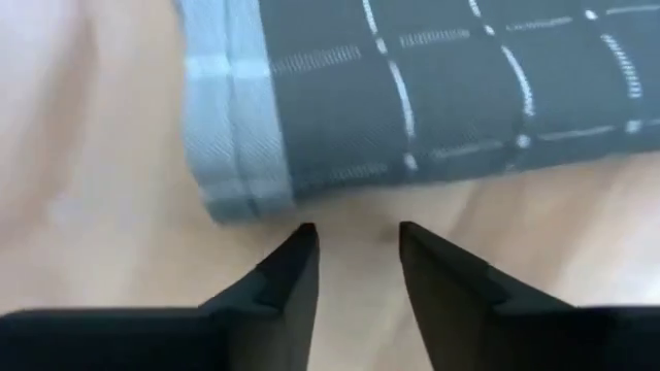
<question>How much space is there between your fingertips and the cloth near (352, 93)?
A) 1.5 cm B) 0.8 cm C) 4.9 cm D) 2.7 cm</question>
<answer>C</answer>
